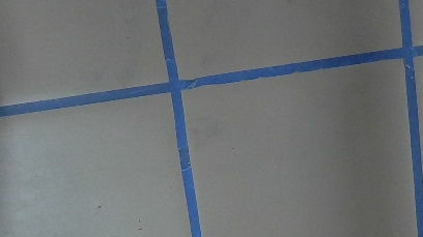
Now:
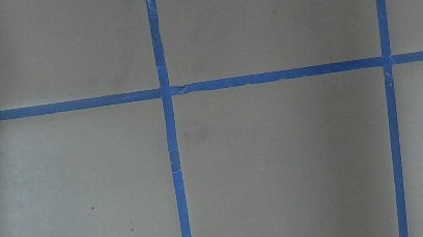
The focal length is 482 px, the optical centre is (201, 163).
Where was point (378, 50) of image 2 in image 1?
[399, 41]
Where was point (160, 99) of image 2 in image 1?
[168, 94]
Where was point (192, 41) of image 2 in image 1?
[202, 33]
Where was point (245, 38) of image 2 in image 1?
[258, 29]
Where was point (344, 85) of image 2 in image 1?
[363, 78]
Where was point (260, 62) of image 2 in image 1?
[274, 54]
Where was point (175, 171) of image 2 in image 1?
[185, 168]
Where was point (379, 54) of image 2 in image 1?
[400, 45]
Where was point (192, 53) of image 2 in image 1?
[202, 45]
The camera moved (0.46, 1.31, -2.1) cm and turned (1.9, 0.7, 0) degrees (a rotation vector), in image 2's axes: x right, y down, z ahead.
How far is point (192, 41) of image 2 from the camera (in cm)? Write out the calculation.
In image 1: (202, 33)
Lens distortion: small
Without the rotation = (202, 33) rotated by (-1.9, -0.7, 0) degrees = (196, 50)
Shift in y = 50 - 41 = 9 px, too small to triangulate
Estimated depth ~ 50.0 cm
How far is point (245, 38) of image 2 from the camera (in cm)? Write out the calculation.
In image 1: (258, 29)
Lens distortion: small
Without the rotation = (258, 29) rotated by (-1.9, -0.7, 0) degrees = (252, 46)
Shift in y = 46 - 38 = 8 px, too small to triangulate
Estimated depth ~ 50.3 cm
